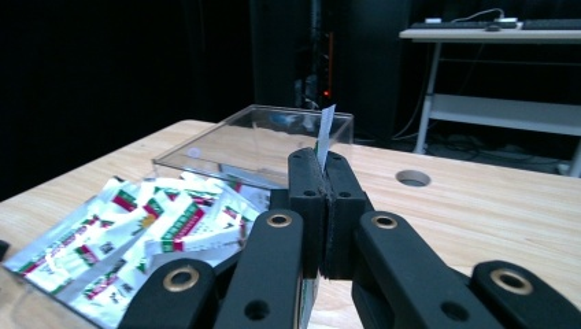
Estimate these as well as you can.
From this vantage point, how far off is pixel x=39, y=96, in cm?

86.3 centimeters

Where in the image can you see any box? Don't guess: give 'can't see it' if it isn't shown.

x=261, y=140

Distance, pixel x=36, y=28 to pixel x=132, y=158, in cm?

63.0 centimeters

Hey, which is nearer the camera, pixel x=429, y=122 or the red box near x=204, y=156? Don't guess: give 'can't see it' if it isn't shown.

can't see it

